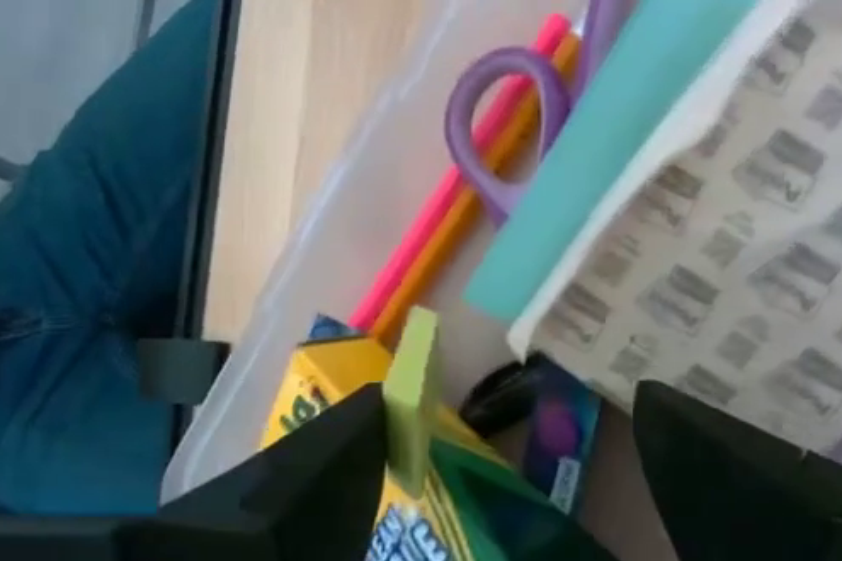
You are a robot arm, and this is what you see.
- For the small yellow eraser at x=412, y=383 and the orange pencil at x=507, y=150 to be equally far from the camera by moving only the orange pencil at x=507, y=150, should the orange pencil at x=507, y=150 go away from the camera or toward the camera?
- Toward the camera.
- A gripper starting at the camera moves straight at a fixed speed. Which of the small yellow eraser at x=412, y=383 or the orange pencil at x=507, y=150 takes more time to reach?
- The orange pencil.
